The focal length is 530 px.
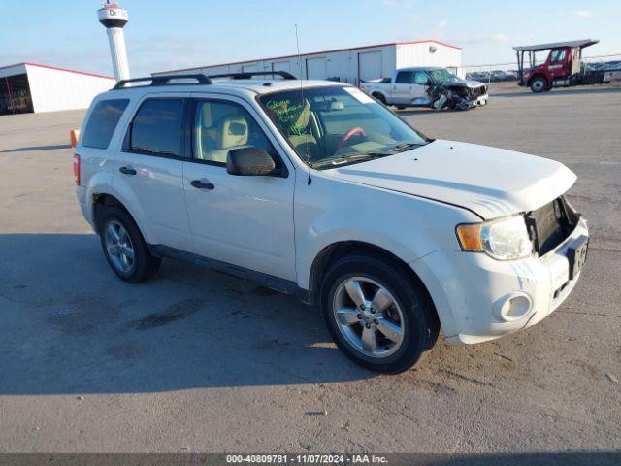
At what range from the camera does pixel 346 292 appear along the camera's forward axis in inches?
140

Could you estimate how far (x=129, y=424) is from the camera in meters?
3.16

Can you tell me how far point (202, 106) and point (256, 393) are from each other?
93.5 inches

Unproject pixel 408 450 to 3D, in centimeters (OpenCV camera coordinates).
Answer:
(52, 115, 279)

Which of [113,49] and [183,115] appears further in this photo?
[113,49]

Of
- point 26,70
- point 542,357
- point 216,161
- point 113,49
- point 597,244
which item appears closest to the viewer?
point 542,357

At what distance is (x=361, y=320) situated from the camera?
11.5 feet

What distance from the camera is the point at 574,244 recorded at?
3.42 metres

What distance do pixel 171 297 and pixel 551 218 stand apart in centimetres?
334

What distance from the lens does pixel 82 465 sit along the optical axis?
2840 mm

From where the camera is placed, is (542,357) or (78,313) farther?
(78,313)

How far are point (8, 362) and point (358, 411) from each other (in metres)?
2.69

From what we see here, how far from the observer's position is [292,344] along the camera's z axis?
3.96 m

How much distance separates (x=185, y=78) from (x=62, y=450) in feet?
10.4

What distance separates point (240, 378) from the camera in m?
3.57

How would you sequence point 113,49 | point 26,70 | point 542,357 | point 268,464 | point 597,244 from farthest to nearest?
1. point 26,70
2. point 113,49
3. point 597,244
4. point 542,357
5. point 268,464

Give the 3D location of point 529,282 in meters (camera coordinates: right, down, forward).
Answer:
(1.23, 0.28, 2.98)

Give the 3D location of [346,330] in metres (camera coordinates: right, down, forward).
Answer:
(0.25, 0.66, 3.60)

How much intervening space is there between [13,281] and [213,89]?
325 centimetres

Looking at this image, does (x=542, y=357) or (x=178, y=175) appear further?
(x=178, y=175)

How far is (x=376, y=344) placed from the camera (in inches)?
137

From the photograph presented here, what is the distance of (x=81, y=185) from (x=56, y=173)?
27.8ft

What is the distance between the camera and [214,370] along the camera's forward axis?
3682 mm
